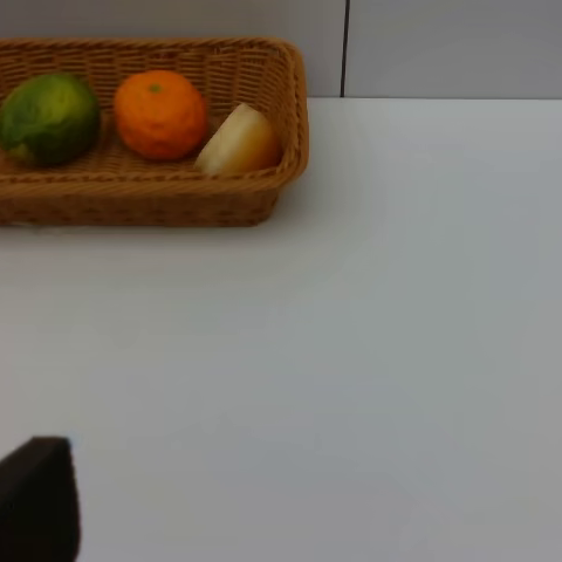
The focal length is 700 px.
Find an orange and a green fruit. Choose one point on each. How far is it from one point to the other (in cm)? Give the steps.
Orange: pixel (158, 108), depth ≈ 54.5 cm
Green fruit: pixel (49, 116), depth ≈ 52.7 cm
Difference in the image plane ≈ 7.7 cm
Depth difference = 54.5 − 52.7 = 1.8 cm
Straight-line distance = √(difference in the image plane² + depth difference²) = √(7.7² + 1.8²) = 7.9 cm
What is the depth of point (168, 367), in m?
0.458
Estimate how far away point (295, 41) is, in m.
0.630
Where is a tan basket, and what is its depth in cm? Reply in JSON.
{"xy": [109, 186], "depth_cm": 47.5}
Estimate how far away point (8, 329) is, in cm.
47.8
